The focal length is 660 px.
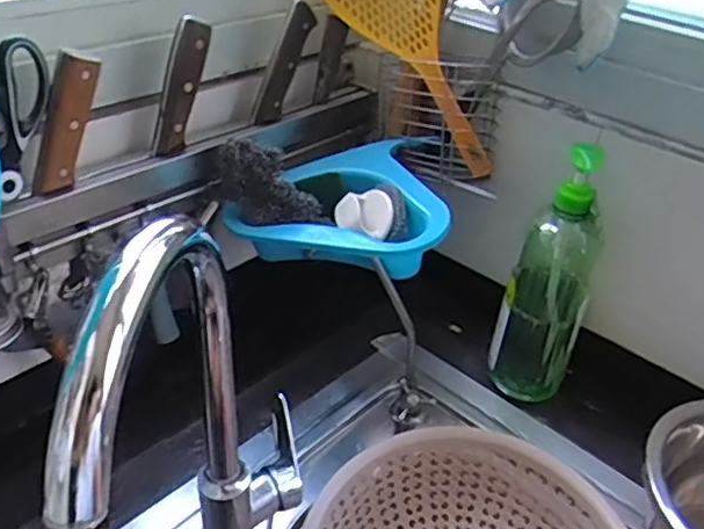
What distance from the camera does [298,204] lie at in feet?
2.216

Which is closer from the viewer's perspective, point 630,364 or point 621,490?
point 621,490

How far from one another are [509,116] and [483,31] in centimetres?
12.1

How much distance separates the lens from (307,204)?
2.218 ft

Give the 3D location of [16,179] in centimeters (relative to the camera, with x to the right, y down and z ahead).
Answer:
(-27.3, -6.9, 53.6)

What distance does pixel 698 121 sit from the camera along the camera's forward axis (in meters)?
0.713

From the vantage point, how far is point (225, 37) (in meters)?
0.747

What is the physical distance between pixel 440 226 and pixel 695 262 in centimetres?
35.5

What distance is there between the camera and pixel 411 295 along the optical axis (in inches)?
35.72

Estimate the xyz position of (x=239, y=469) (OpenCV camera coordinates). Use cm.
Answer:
(-8.7, 15.8, 50.7)

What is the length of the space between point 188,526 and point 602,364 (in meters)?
0.531

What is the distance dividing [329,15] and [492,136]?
0.241 metres

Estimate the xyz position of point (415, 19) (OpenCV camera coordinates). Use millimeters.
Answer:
(75, -287, 771)

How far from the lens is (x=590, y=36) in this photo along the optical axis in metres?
0.632

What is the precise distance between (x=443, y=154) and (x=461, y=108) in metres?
0.060

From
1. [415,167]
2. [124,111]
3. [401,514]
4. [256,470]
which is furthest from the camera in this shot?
[415,167]

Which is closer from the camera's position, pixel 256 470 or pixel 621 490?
pixel 256 470

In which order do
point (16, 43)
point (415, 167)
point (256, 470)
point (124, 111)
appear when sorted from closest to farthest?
point (16, 43) → point (256, 470) → point (124, 111) → point (415, 167)

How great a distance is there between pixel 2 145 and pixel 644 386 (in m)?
0.738

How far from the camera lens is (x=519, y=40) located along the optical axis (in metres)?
0.768

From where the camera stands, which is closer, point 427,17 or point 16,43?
point 16,43

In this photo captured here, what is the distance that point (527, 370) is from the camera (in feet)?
2.779

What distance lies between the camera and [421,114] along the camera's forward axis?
30.55 inches
